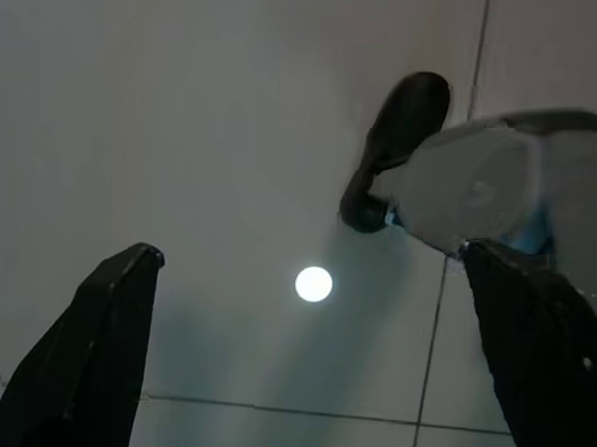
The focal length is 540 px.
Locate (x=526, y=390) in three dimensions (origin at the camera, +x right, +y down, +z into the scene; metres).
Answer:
(0.036, 0.026, 0.090)

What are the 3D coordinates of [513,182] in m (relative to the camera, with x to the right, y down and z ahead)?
(0.093, -0.018, 0.240)

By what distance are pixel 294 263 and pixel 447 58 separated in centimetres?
28.8

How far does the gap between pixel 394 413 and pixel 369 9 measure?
48.3 cm

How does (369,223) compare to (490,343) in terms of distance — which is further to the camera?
(369,223)

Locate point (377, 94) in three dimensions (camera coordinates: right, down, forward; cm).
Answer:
(8.8, -14.5, 60.1)

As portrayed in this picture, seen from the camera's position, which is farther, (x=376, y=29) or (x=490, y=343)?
(x=376, y=29)

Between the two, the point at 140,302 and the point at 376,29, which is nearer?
the point at 140,302

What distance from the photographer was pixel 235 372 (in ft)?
2.225

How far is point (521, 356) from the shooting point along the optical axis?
0.300 feet

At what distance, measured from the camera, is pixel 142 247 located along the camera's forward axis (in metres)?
0.104

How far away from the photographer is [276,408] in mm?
694

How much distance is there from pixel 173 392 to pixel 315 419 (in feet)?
0.600

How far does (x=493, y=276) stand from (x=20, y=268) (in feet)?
2.127

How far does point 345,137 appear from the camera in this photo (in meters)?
0.613

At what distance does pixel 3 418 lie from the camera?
0.218 feet

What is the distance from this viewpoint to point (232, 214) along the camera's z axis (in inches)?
24.78

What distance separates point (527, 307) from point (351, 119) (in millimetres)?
535

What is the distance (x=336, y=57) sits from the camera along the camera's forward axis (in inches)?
23.19

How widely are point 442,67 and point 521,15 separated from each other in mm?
99

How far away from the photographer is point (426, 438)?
706 millimetres
